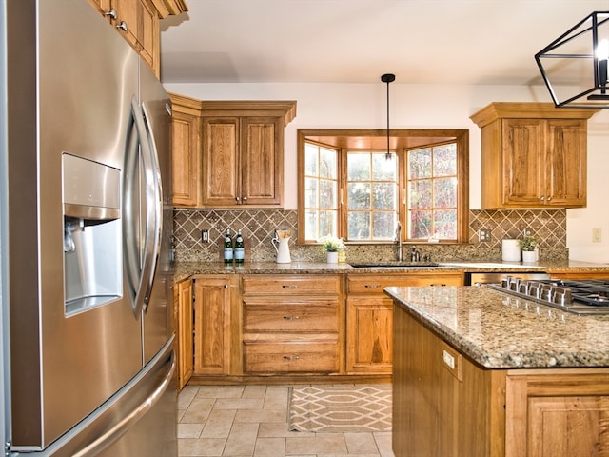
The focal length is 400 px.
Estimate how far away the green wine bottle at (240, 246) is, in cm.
365.2
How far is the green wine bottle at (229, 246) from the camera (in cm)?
363.7
